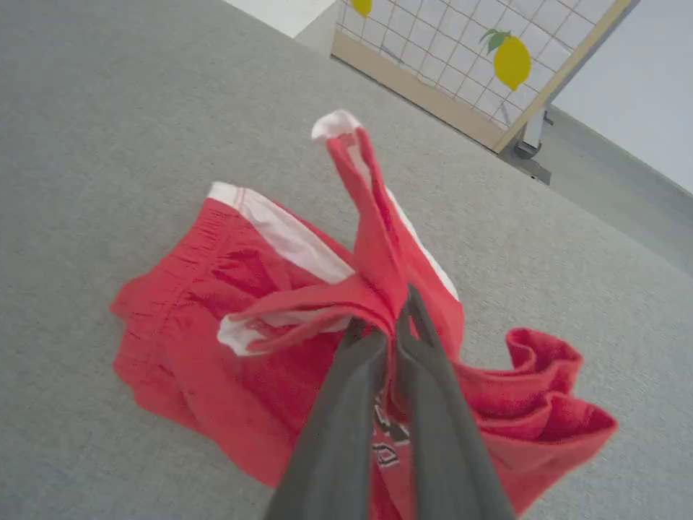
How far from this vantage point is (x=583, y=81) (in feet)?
2.564

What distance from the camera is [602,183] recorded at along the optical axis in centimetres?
90.6

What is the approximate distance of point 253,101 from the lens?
10.99 inches

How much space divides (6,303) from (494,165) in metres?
0.361

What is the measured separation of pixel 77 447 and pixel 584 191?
106.4 cm

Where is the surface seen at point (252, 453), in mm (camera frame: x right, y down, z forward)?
(-41, 84, 159)

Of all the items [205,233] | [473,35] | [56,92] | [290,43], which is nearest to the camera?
[205,233]

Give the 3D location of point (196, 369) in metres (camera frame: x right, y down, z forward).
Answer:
(-0.065, 0.048, 0.161)

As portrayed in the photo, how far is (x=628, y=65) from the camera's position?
711 mm

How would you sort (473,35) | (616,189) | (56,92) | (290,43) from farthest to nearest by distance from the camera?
1. (616,189)
2. (473,35)
3. (290,43)
4. (56,92)

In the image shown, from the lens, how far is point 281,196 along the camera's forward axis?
0.246 m

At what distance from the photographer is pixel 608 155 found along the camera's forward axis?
0.889 m

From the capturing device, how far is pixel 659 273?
0.321m

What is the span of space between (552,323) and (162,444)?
0.259m

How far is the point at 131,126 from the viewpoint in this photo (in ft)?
0.802

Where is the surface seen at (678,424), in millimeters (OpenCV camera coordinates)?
(255, 127, 247)

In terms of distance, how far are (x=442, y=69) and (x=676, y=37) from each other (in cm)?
46.7

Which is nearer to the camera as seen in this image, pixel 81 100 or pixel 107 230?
pixel 107 230

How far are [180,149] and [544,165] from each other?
910 mm

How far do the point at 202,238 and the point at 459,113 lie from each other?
0.787 meters

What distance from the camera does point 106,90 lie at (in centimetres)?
25.2

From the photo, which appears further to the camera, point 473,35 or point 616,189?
point 616,189
